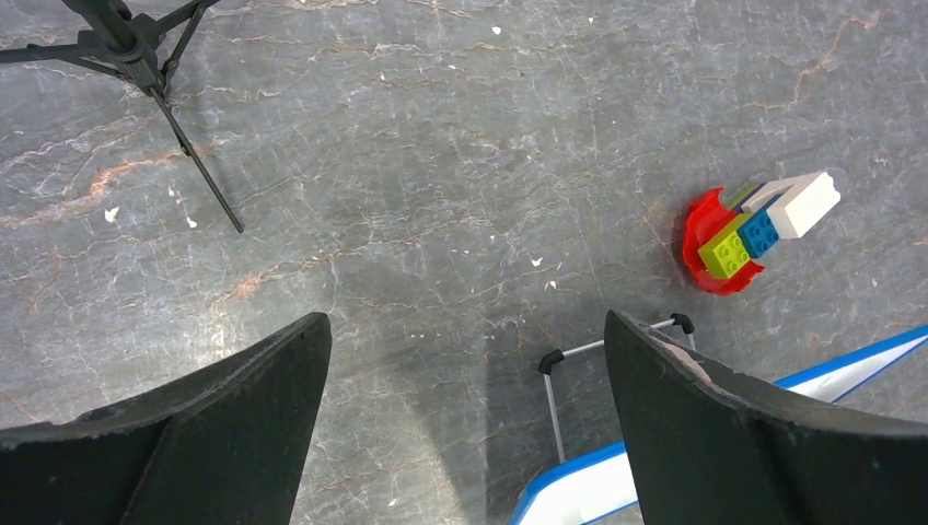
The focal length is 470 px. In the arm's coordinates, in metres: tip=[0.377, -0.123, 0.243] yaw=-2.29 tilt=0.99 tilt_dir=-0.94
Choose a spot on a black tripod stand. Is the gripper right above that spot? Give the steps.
Black tripod stand: at (128, 49)
Going straight down, the gripper lands at: (372, 308)
Gap right in the image ≈ -0.144 m
Gap up in the image ≈ 0.143 m
Image right, in the arm's axes = (cos(yaw), sin(yaw)) = (cos(-2.29), sin(-2.29)) = (-0.659, -0.752)
Image up, in the arm's axes = (-sin(yaw), cos(yaw)) = (0.752, -0.659)
Move = gap right × image right + gap up × image up = -0.144 × (-0.659, -0.752) + 0.143 × (0.752, -0.659) = (0.202, 0.014) m
Target = tip + move = (0.377, -0.123) + (0.202, 0.014) = (0.579, -0.109) m
Distance to move = √(0.202² + 0.014²) = 0.202 m
Lined up (within 0.02 m)? 0.202 ≥ 0.02, so no
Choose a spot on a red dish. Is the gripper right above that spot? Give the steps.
Red dish: at (697, 232)
Going straight down, the gripper lands at: (372, 308)
Gap right in the image ≈ 0.292 m
Gap up in the image ≈ 0.067 m
Image right, in the arm's axes = (cos(yaw), sin(yaw)) = (cos(-2.29), sin(-2.29)) = (-0.659, -0.752)
Image up, in the arm's axes = (-sin(yaw), cos(yaw)) = (0.752, -0.659)
Move = gap right × image right + gap up × image up = 0.292 × (-0.659, -0.752) + 0.067 × (0.752, -0.659) = (-0.142, -0.264) m
Target = tip + move = (0.377, -0.123) + (-0.142, -0.264) = (0.235, -0.387) m
Distance to move = √((-0.142)² + (-0.264)²) = 0.300 m
Lined up (within 0.02 m)? 0.300 ≥ 0.02, so no
